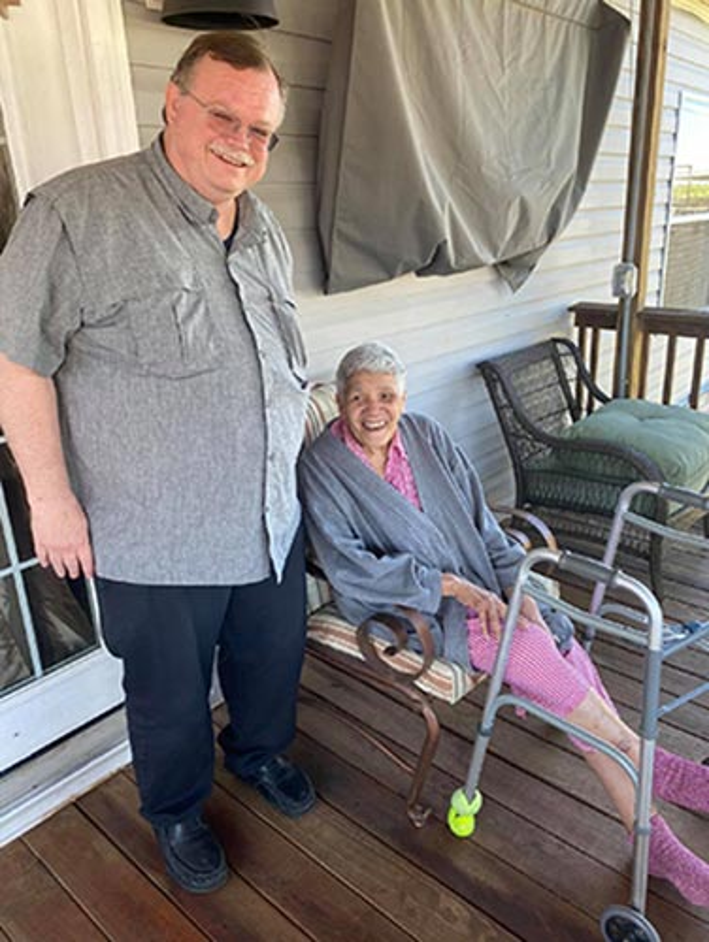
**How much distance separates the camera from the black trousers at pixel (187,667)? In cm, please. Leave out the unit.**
208

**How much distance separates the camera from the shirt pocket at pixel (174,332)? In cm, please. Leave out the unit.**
186

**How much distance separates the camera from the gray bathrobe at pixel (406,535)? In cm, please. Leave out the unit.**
237

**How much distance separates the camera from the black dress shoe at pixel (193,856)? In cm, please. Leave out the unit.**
220

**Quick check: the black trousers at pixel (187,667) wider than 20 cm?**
Yes.

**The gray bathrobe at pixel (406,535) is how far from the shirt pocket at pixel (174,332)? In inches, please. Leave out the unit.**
31

